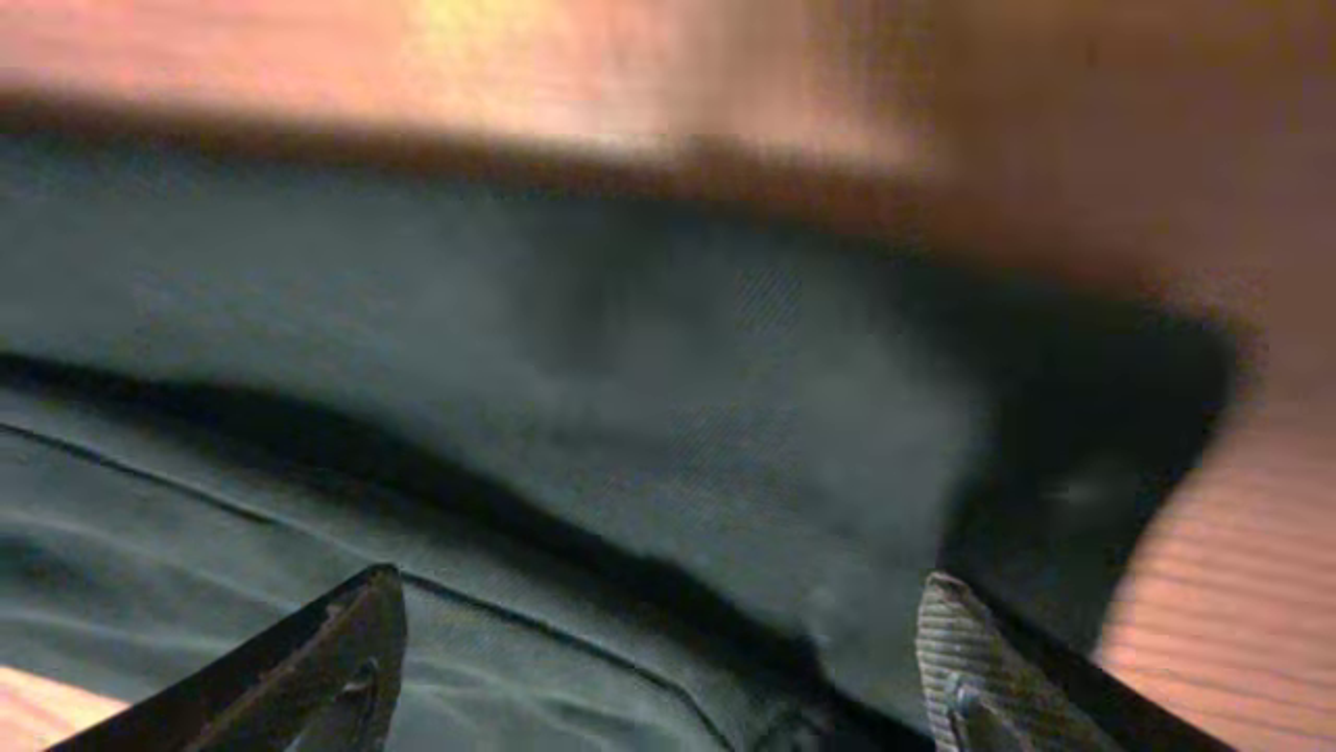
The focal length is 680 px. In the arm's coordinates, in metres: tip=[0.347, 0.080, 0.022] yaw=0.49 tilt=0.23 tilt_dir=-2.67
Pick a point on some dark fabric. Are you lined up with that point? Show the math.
Dark fabric: pixel (748, 416)
Going straight down, the gripper lands at: (704, 490)
Gap right in the image ≈ 0.007 m
Gap up in the image ≈ 0.015 m
Image right, in the arm's axes = (cos(yaw), sin(yaw)) = (cos(0.49), sin(0.49)) = (0.882, 0.471)
Image up, in the arm's axes = (-sin(yaw), cos(yaw)) = (-0.471, 0.882)
Move = gap right · image right + gap up · image up = 0.007 · (0.882, 0.471) + 0.015 · (-0.471, 0.882) = (-0.001, 0.017) m
Goal = tip + move = (0.347, 0.080) + (-0.001, 0.017) = (0.346, 0.097) m
Length of the move = √((-0.001)² + 0.017²) = 0.017 m
Lined up (within 0.02 m)? 0.017 < 0.02, so yes
